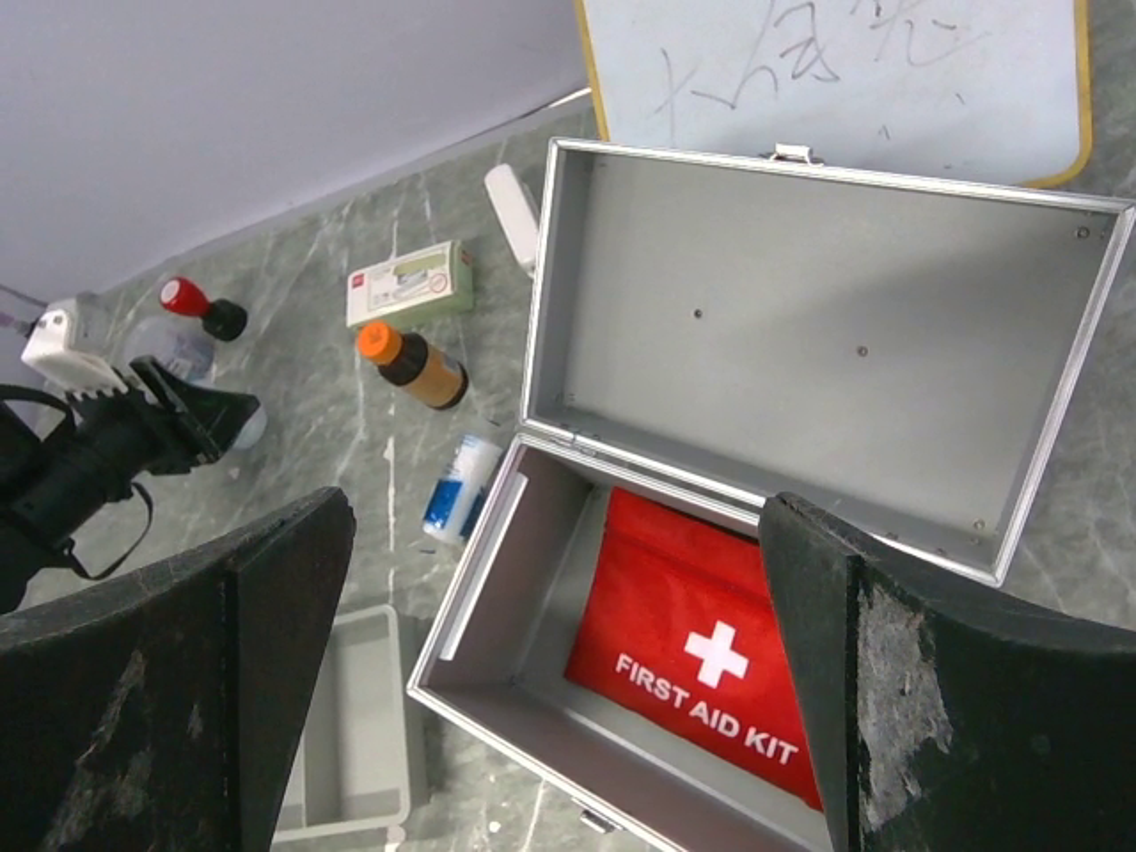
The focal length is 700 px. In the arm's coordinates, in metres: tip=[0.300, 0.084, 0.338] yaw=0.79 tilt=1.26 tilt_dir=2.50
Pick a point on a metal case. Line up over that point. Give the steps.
Metal case: pixel (861, 341)
Where the gripper would land: (784, 617)
Gap right in the image ≈ 0.066 m
Gap up in the image ≈ 0.116 m
Image right, in the arm's axes = (cos(yaw), sin(yaw)) = (cos(0.79), sin(0.79)) = (0.704, 0.710)
Image up, in the arm's axes = (-sin(yaw), cos(yaw)) = (-0.710, 0.704)
Move = gap right · image right + gap up · image up = 0.066 · (0.704, 0.710) + 0.116 · (-0.710, 0.704) = (-0.036, 0.129) m
Target = tip + move = (0.300, 0.084) + (-0.036, 0.129) = (0.264, 0.213) m
Distance to move = √((-0.036)² + 0.129²) = 0.134 m
Already lined up (within 0.02 m)? 0.134 ≥ 0.02, so no
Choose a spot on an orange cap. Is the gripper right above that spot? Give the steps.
Orange cap: pixel (380, 345)
Where the gripper would land: (784, 617)
Gap right in the image ≈ -0.251 m
Gap up in the image ≈ 0.189 m
Image right, in the arm's axes = (cos(yaw), sin(yaw)) = (cos(0.79), sin(0.79)) = (0.704, 0.710)
Image up, in the arm's axes = (-sin(yaw), cos(yaw)) = (-0.710, 0.704)
Move = gap right · image right + gap up · image up = -0.251 · (0.704, 0.710) + 0.189 · (-0.710, 0.704) = (-0.311, -0.045) m
Target = tip + move = (0.300, 0.084) + (-0.311, -0.045) = (-0.011, 0.039) m
Distance to move = √((-0.311)² + (-0.045)²) = 0.314 m
Lined up (within 0.02 m)? 0.314 ≥ 0.02, so no
